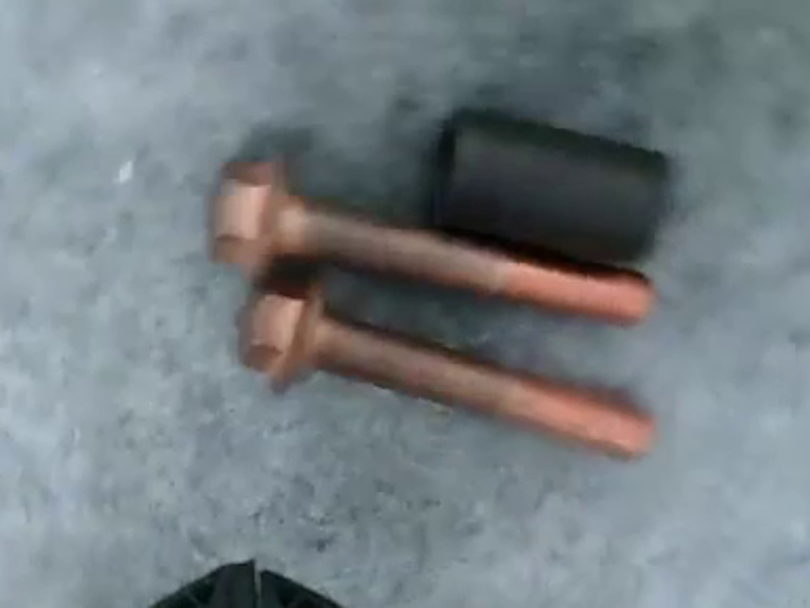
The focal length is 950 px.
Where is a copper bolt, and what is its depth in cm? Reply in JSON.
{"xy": [264, 221], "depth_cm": 14.1}
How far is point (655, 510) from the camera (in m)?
0.181
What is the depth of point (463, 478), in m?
0.176
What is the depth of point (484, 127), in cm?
14.2
